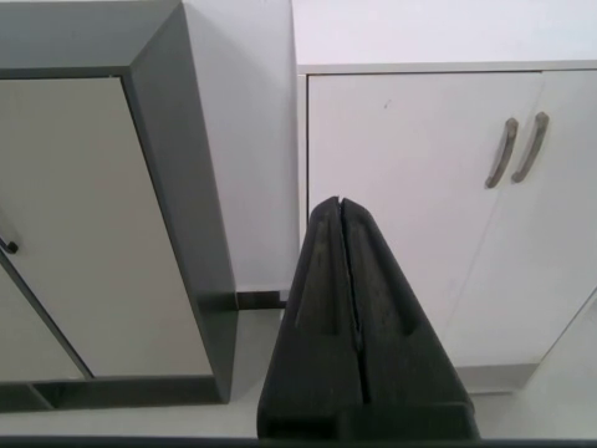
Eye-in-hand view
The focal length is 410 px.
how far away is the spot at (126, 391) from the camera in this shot 36.1 in
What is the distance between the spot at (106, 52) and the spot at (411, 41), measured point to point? 13.4 in
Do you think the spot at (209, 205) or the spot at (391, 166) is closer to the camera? The spot at (391, 166)
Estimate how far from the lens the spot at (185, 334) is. 28.8 in
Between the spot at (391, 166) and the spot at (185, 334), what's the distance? 18.8 in
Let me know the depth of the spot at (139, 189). 20.4 in
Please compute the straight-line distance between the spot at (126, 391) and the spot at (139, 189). 24.0 in
